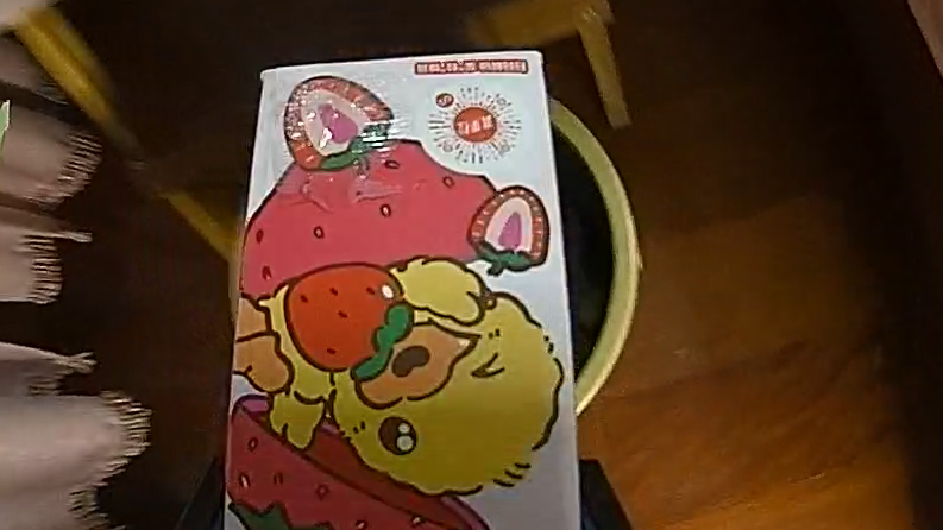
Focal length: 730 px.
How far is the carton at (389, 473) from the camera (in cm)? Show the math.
Physical size ~ 5.1 cm
Edge pixels: (225, 473), (577, 473)
Size in pixels = 577 - 225 = 352 px
Depth = focal length * physical size / size in pixels = 730 * 5.1 / 352 = 10.6 cm
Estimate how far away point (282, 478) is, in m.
0.101
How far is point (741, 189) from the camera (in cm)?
55.3
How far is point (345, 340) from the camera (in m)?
0.108
